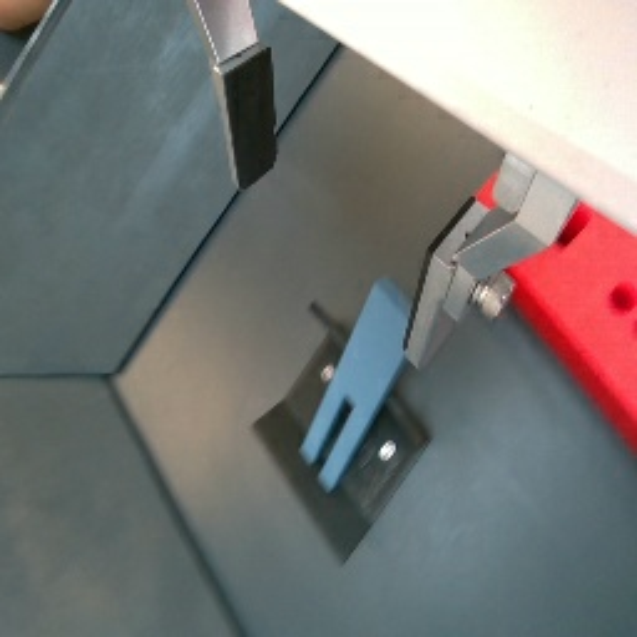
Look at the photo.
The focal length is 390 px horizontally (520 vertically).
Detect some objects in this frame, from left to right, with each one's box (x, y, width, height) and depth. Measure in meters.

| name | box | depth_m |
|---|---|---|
| black plastic holder | [254, 304, 176, 258] | 0.344 |
| blue forked plastic part | [301, 279, 107, 211] | 0.282 |
| red plastic block | [510, 204, 127, 249] | 0.277 |

